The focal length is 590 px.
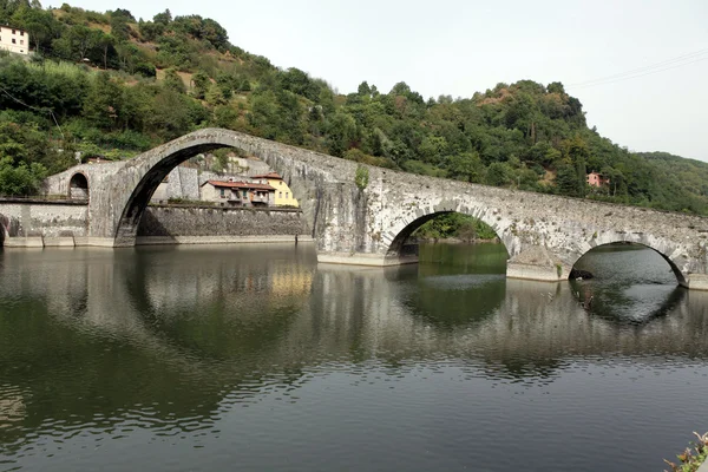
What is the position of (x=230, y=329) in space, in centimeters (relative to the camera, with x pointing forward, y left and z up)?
(1597, 333, -254)

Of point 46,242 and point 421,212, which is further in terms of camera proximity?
point 46,242

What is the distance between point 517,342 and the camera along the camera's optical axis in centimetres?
1547

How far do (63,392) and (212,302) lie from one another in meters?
9.53

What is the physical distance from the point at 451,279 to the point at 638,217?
28.1 feet

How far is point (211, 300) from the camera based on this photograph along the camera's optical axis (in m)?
20.7

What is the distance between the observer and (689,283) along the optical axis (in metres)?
25.0

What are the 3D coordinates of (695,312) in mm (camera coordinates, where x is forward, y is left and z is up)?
(20562, -11887, -2648)

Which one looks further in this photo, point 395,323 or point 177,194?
point 177,194

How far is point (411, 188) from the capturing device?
29484mm

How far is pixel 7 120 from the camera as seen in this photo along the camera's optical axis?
49.8m

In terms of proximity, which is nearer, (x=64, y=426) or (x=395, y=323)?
(x=64, y=426)

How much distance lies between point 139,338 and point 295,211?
132ft

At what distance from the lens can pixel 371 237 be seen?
102ft

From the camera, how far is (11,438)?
8750mm

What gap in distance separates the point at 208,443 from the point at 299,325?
26.6ft

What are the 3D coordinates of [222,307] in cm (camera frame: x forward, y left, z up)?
(1933, 430, -234)

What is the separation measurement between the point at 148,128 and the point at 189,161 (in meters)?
8.96

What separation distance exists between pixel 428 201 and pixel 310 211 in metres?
6.63

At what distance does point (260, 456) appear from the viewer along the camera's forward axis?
8.42m

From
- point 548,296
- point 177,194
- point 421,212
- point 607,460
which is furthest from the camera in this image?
point 177,194

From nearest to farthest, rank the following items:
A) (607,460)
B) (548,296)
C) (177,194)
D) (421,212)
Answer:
1. (607,460)
2. (548,296)
3. (421,212)
4. (177,194)

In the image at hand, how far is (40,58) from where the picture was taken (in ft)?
237
